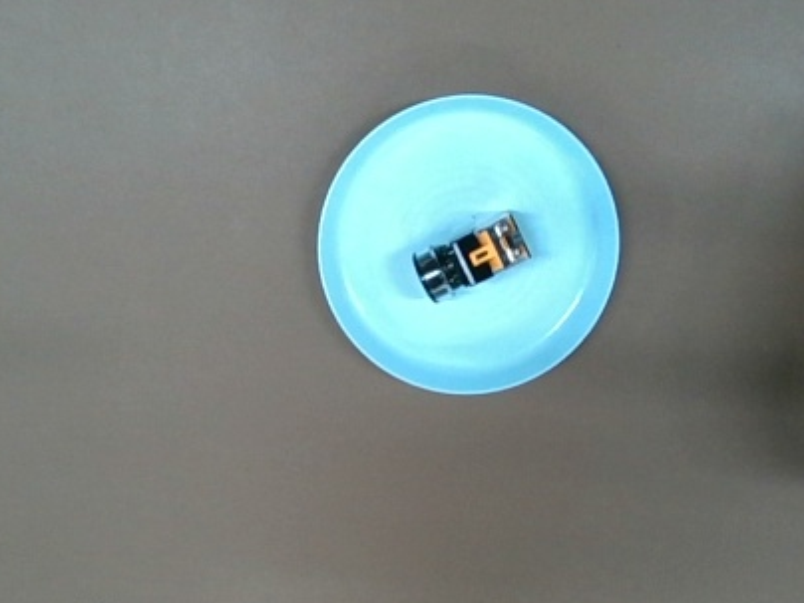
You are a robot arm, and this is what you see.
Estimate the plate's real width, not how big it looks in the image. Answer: 18.7 cm
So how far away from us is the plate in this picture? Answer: 50.9 cm
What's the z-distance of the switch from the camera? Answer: 46.0 cm
